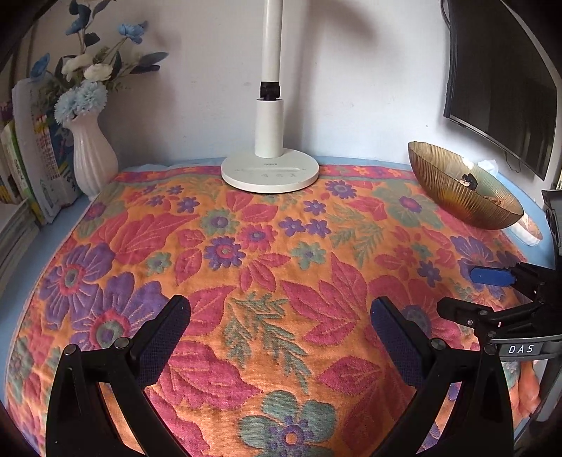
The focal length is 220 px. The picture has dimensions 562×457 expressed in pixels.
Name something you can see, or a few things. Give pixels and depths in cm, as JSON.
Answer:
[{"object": "floral tablecloth", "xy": [281, 253], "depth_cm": 20.4}]

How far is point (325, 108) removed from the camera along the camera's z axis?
37.7 cm

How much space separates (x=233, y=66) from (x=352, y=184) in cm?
31.0

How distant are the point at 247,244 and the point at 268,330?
3.65 inches

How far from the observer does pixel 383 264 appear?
194 mm

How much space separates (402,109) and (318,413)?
54.8 cm

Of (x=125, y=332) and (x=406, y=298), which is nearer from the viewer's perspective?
(x=125, y=332)

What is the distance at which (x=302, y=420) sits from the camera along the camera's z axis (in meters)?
0.094

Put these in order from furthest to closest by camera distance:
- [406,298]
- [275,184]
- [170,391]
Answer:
[275,184] > [406,298] > [170,391]

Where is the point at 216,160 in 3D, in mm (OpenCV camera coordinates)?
(-120, -144, 388)

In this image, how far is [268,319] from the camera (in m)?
0.151

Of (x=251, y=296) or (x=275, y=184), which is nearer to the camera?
(x=251, y=296)

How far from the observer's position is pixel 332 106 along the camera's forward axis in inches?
14.79

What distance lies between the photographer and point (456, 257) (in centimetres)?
20.0

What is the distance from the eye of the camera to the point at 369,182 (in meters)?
0.334

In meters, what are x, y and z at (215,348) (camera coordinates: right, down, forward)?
(-0.044, 0.078, 0.130)

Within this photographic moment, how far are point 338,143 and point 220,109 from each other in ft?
0.846

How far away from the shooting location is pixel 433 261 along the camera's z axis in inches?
7.77
